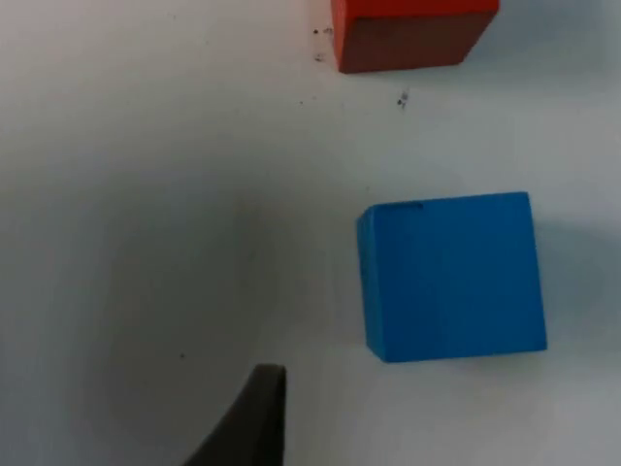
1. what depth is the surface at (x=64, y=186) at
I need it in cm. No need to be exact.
24 centimetres
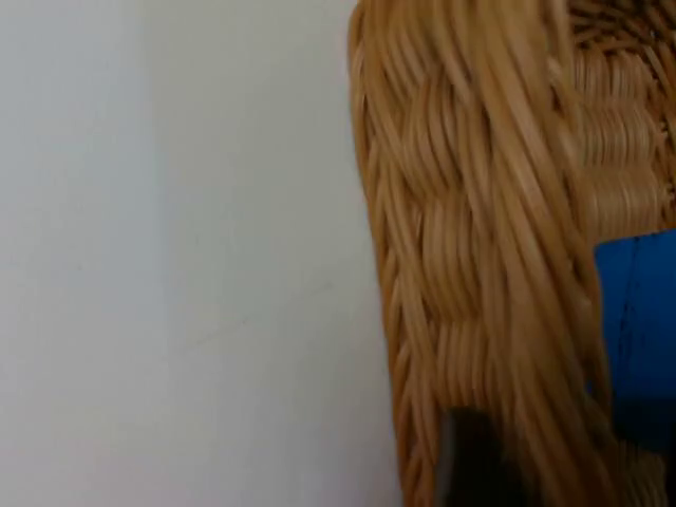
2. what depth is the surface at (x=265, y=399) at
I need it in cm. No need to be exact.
13 centimetres
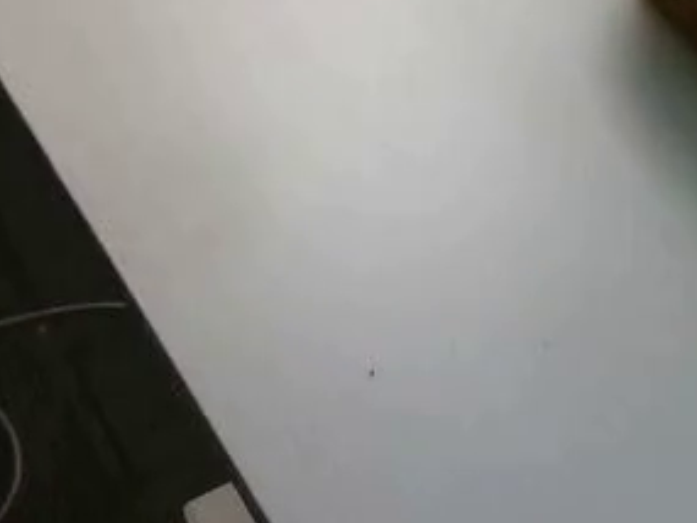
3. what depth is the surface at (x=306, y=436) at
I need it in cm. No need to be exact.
47 centimetres
